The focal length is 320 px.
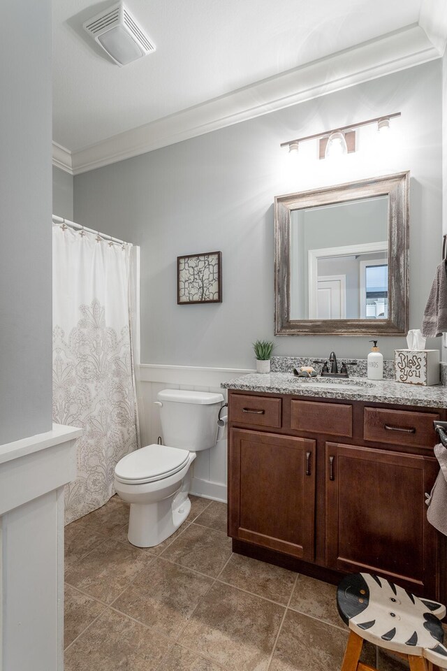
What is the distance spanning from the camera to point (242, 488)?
171 cm

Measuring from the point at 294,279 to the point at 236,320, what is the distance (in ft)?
1.57

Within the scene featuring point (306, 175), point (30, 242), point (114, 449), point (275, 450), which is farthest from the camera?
point (114, 449)

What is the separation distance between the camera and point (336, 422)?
149 cm

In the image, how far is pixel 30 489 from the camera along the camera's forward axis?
0.72 m

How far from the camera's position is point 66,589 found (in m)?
1.50

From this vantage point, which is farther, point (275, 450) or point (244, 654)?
point (275, 450)

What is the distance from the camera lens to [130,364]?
8.41ft

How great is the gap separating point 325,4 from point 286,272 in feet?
4.25

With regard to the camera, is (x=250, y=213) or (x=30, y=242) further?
(x=250, y=213)

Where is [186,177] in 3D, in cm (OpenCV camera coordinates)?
(-28, -119, 244)

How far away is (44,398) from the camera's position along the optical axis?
0.79 m

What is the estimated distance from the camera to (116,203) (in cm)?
276

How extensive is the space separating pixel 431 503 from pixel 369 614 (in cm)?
43

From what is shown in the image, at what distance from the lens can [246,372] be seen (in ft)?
7.21

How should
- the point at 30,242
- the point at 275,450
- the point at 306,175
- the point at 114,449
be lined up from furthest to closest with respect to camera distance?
the point at 114,449 → the point at 306,175 → the point at 275,450 → the point at 30,242

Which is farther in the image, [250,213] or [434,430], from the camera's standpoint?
[250,213]

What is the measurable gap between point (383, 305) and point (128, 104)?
215 cm

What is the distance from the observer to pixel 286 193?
2.06 meters

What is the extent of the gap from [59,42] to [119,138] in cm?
85

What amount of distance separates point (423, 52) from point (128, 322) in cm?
244

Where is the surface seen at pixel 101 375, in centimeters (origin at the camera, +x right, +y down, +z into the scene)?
(-87, 29, 230)

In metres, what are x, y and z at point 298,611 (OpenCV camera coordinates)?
(0.32, 1.19, 1.39)
